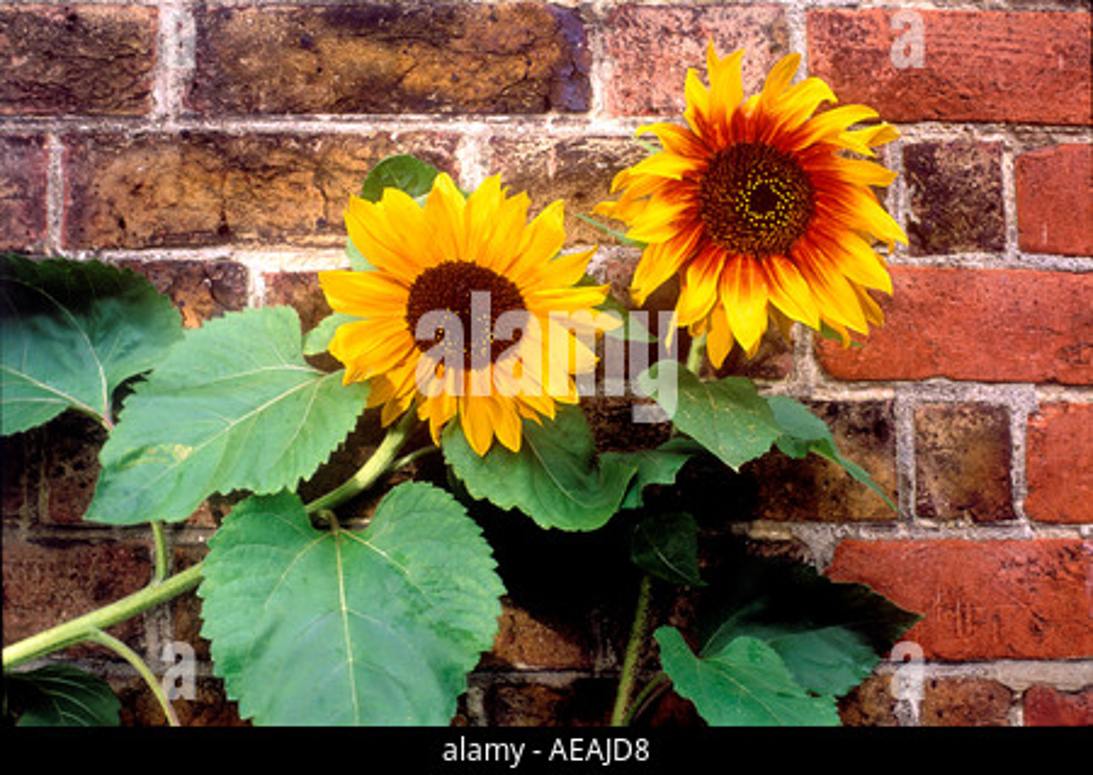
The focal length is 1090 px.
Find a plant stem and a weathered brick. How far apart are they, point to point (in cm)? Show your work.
Plant stem: at (632, 652), depth ≈ 62.6 cm
Weathered brick: at (222, 185), depth ≈ 65.8 cm
Offset across the image ≈ 36.6 cm
Depth offset = 65.8 − 62.6 = 3.2 cm
Distance = √(offset across the image² + depth offset²) = √(36.6² + 3.2²) = 36.7 cm
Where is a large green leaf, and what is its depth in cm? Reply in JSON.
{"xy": [350, 611], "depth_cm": 53.2}
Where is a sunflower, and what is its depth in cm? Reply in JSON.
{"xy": [761, 210], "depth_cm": 57.1}
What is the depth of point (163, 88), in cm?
65.6
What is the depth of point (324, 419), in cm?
56.7
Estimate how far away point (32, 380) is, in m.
0.613
